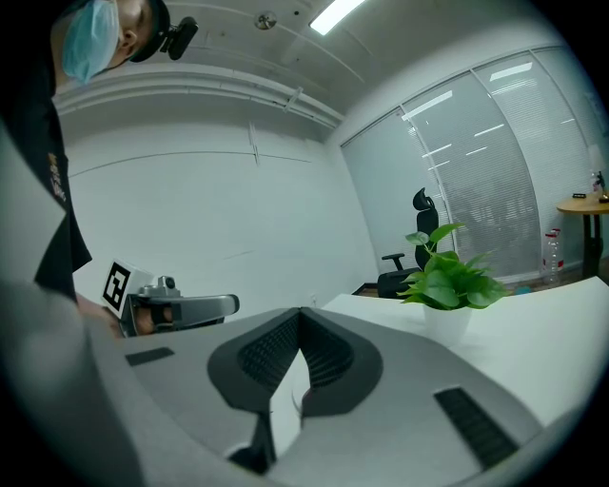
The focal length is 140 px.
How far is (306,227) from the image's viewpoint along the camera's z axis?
5.287 feet

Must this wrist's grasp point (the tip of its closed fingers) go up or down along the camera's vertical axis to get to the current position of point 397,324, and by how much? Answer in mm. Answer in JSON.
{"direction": "down", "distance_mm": 160}

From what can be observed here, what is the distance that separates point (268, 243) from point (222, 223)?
0.459 m

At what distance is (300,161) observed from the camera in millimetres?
1770

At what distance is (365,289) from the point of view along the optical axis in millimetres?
2019

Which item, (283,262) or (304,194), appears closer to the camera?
(283,262)

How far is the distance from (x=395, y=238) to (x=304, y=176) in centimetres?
143.3

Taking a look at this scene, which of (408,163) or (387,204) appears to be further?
(387,204)

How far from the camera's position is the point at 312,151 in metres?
1.944

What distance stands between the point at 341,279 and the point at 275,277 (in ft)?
2.911

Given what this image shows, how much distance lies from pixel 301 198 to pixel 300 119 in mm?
1568

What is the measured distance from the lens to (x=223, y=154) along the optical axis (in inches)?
48.23

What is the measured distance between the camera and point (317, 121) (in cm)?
172.3

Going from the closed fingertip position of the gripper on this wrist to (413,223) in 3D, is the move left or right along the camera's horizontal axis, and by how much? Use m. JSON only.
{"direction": "right", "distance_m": 1.324}

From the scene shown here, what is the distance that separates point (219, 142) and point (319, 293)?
1.989 metres

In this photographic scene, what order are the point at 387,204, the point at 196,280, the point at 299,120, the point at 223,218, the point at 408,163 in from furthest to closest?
the point at 299,120 → the point at 387,204 → the point at 408,163 → the point at 223,218 → the point at 196,280

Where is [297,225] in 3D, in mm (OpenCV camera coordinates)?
(-85, -159, 1552)

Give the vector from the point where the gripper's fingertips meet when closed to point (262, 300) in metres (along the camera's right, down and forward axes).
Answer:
(-0.378, 0.481, 1.095)

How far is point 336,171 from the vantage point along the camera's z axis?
214.8cm

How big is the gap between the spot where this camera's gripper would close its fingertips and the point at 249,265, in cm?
121.0

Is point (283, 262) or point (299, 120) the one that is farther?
point (299, 120)

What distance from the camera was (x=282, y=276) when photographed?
53.18 inches

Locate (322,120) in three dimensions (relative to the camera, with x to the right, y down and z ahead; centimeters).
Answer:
(24.3, -173.2, 170.4)

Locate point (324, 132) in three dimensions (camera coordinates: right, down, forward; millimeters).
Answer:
(336, -1836, 2094)

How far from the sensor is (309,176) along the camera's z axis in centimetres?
179.7

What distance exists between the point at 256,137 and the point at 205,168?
29.97 inches

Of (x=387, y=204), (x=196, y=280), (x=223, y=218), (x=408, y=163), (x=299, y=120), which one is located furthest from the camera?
(x=299, y=120)
